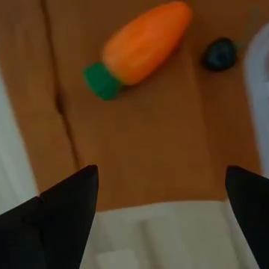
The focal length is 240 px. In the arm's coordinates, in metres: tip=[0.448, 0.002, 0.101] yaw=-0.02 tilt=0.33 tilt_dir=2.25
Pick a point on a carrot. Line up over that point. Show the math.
Carrot: at (140, 45)
Going straight down, the gripper lands at: (179, 147)
Gap right in the image ≈ -0.026 m
Gap up in the image ≈ 0.078 m
Image right, in the arm's axes = (cos(yaw), sin(yaw)) = (cos(-0.02), sin(-0.02)) = (1.000, -0.020)
Image up, in the arm's axes = (-sin(yaw), cos(yaw)) = (0.020, 1.000)
Move = gap right * image right + gap up * image up = -0.026 * (1.000, -0.020) + 0.078 * (0.020, 1.000) = (-0.024, 0.079) m
Goal = tip + move = (0.448, 0.002) + (-0.024, 0.079) = (0.424, 0.081) m
Distance to move = sqrt((-0.024)^2 + 0.079^2) = 0.083 m
Already lined up (within 0.02 m)? 0.083 >= 0.02, so no
